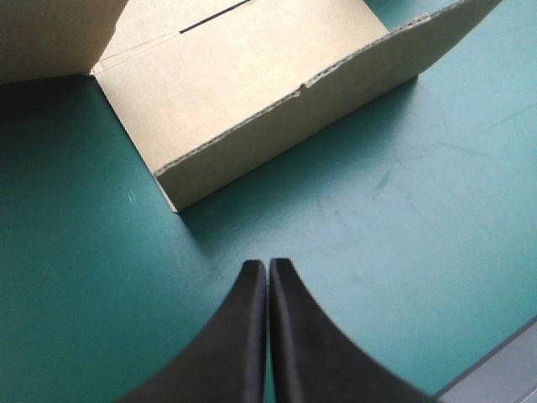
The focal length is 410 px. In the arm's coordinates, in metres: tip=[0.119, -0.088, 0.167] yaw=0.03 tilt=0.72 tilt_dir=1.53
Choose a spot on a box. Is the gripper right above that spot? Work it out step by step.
Box: at (215, 86)
Where the gripper would land: (259, 309)
Error right in the image: about -0.023 m
Error up in the image: about 0.128 m
Image right, in the arm's axes = (cos(yaw), sin(yaw)) = (cos(0.03), sin(0.03)) = (1.000, 0.030)
Image up, in the arm's axes = (-sin(yaw), cos(yaw)) = (-0.030, 1.000)
Move = error right * image right + error up * image up = -0.023 * (1.000, 0.030) + 0.128 * (-0.030, 1.000) = (-0.027, 0.127) m
New position = tip + move = (0.119, -0.088) + (-0.027, 0.127) = (0.092, 0.039) m
Length of the move = sqrt((-0.027)^2 + 0.127^2) = 0.130 m
Lined up (within 0.02 m)? 0.130 >= 0.02, so no
